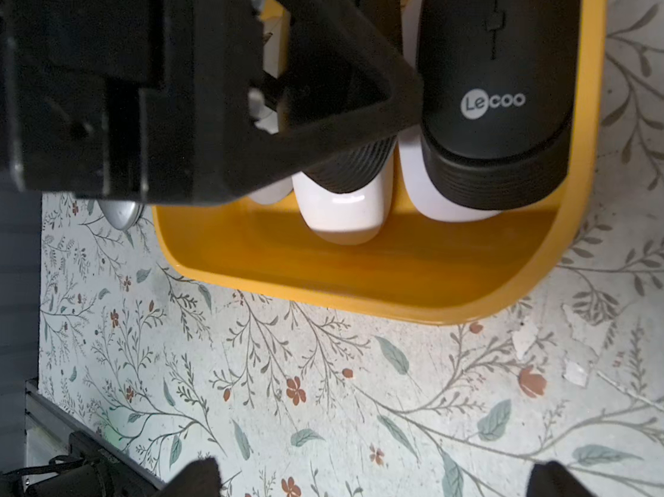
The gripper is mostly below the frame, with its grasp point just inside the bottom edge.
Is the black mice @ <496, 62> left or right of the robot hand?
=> right
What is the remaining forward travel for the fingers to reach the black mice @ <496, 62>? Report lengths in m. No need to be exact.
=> 0.09
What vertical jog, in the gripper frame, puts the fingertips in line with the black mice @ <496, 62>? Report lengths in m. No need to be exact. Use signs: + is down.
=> -0.08
